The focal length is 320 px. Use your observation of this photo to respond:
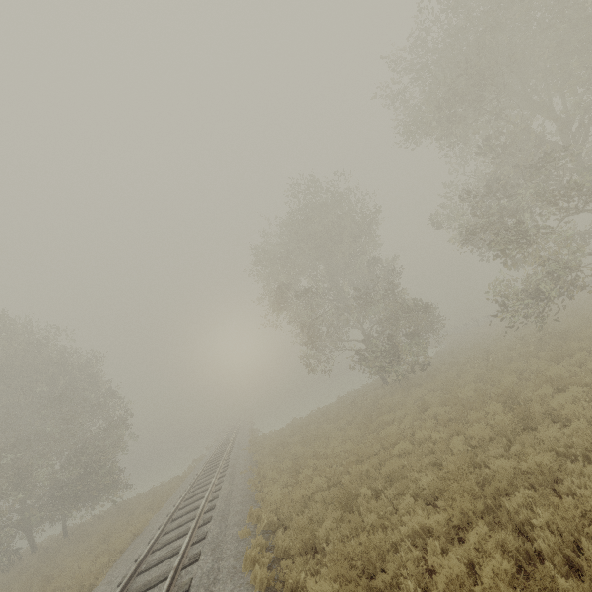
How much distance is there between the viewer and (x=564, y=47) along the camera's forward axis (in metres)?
13.9

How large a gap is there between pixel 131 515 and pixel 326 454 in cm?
1459

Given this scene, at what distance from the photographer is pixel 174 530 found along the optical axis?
11437 millimetres

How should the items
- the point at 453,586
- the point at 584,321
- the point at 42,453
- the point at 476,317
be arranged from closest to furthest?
the point at 453,586 < the point at 584,321 < the point at 42,453 < the point at 476,317

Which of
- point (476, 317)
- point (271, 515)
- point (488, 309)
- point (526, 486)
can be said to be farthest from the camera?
point (488, 309)

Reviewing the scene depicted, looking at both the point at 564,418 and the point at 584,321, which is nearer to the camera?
the point at 564,418

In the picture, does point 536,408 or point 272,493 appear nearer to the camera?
point 536,408

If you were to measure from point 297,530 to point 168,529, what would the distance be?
703 cm

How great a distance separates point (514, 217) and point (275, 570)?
55.4 feet

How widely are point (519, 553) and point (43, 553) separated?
2779 cm

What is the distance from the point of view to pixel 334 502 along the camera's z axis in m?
8.06

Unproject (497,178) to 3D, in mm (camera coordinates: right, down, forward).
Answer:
(10023, -5786, 15719)

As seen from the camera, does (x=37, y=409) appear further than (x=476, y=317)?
No

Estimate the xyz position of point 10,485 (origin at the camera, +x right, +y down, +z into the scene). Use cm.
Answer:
(-1691, 1124, 1849)

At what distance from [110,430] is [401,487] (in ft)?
76.4

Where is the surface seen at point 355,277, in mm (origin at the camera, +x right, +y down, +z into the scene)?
(5259, -1618, 27902)

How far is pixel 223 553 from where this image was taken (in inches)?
321

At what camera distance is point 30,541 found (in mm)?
20391
